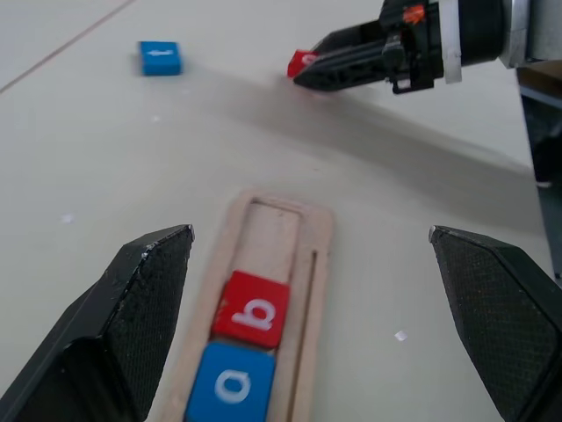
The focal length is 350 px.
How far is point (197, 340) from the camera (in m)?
0.151
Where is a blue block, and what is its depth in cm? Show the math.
Location: (231, 391)
Opposite edges: (196, 380), (269, 395)
Size in pixels = sqrt((269 - 196)^2 + (395 - 380)^2) = 75 px
Real size ≈ 3.1 cm
Depth = focal length * real size / size in pixels = 350 * 3.1 / 75 = 14.5 cm
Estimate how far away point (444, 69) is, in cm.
20.6
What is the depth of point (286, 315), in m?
0.165
